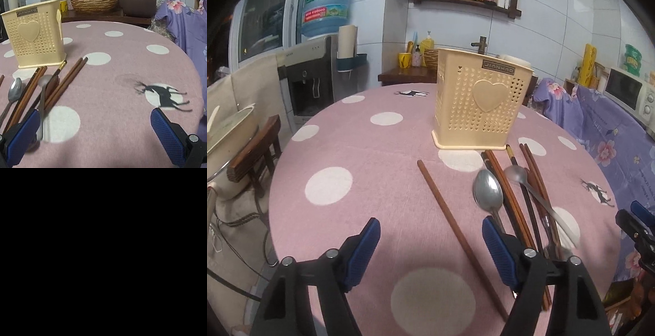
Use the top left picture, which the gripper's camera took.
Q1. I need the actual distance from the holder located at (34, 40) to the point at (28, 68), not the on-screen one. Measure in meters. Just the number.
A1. 0.082

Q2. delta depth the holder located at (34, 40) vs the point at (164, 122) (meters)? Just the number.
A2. 0.184

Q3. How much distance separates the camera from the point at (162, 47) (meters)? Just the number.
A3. 0.388

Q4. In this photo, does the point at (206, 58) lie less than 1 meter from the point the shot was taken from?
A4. Yes.

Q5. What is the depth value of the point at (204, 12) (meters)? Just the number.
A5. 0.713

